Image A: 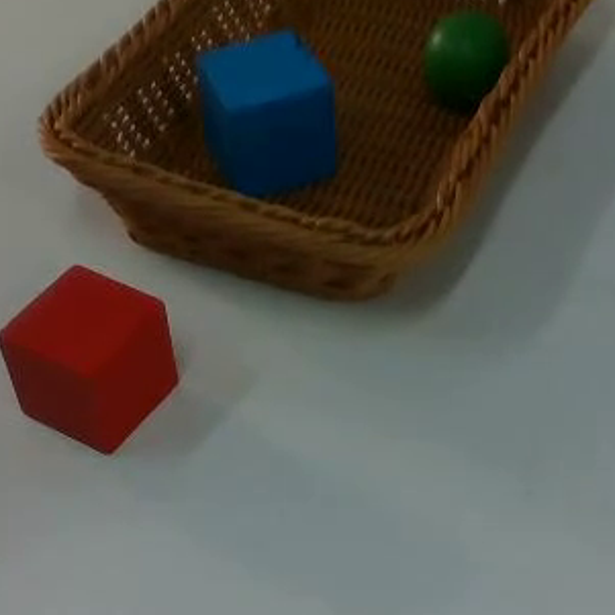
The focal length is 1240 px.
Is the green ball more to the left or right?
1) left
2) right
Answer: 2
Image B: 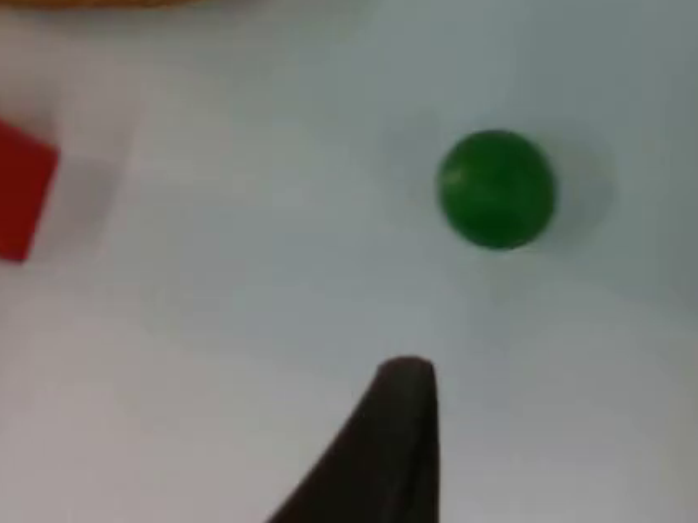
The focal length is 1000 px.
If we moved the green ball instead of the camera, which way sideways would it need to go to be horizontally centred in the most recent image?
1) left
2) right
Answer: 1
